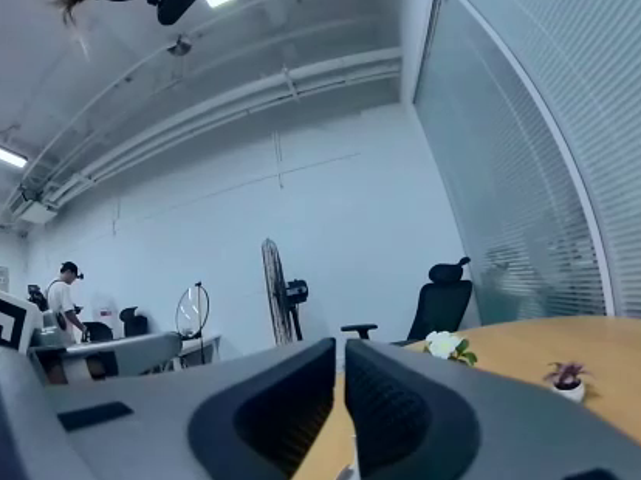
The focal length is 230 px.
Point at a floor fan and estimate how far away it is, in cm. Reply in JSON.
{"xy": [285, 296], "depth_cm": 148.9}
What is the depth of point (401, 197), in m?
1.948
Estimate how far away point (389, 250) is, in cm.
186.3
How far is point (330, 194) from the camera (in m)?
2.062
